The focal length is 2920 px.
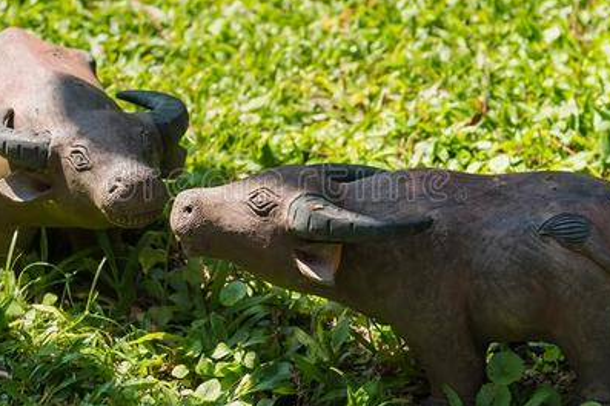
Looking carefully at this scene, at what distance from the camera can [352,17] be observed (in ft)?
62.5

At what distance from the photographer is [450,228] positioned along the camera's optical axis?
12.2 metres

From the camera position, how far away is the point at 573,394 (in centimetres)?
1235

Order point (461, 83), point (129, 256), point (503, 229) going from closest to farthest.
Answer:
1. point (503, 229)
2. point (129, 256)
3. point (461, 83)

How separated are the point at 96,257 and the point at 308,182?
8.39ft

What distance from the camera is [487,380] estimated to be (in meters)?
12.7

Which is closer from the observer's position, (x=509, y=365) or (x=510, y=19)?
(x=509, y=365)

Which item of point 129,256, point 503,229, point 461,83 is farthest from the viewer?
point 461,83

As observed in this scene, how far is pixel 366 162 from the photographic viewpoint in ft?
53.4

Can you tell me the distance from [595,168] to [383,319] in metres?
3.51

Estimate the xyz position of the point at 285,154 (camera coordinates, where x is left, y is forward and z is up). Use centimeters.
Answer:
(11, 1659, 27)

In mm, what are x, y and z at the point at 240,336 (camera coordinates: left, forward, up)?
(302, 13676, -622)

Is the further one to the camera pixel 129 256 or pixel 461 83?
pixel 461 83

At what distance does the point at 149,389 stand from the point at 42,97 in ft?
6.10

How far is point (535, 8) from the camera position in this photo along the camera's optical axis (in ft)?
61.2

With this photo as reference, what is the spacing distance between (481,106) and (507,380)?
4736 mm

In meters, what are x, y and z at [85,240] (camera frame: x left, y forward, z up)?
(1.12, 14.91, -0.19)

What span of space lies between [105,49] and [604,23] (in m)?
3.20

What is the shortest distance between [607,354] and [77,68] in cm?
444

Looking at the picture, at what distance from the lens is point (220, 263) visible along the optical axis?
14329mm

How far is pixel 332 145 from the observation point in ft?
55.1

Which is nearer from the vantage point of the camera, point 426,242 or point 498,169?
point 426,242

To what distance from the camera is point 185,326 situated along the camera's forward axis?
557 inches
